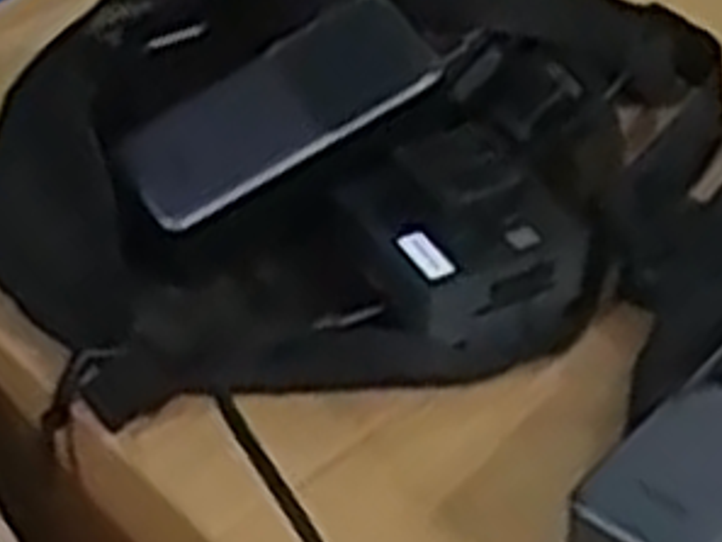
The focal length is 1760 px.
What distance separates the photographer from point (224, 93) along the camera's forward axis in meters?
0.702

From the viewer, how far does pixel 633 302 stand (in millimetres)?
692

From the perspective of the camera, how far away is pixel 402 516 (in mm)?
616

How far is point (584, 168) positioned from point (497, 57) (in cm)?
6.2

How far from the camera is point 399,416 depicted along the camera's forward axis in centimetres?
65.9

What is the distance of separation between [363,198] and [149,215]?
0.090 metres

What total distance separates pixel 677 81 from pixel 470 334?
171mm

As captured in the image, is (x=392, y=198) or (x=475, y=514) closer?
(x=475, y=514)

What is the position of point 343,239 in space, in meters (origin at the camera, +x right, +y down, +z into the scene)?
(-0.007, -0.013, 0.705)

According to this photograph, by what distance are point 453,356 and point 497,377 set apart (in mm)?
20

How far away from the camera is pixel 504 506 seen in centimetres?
62.5

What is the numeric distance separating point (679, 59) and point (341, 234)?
0.565 ft

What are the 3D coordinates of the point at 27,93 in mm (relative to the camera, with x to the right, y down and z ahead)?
(-131, -70, 697)

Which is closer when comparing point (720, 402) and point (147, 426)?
point (720, 402)

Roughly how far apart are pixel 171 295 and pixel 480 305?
123mm

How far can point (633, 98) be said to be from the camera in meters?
0.751

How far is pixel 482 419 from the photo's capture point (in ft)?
2.153

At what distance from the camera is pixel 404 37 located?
711 millimetres

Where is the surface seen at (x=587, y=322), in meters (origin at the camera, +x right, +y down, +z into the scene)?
(0.088, 0.020, 0.684)

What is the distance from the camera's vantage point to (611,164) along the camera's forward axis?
2.310 feet

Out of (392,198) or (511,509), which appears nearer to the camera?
(511,509)
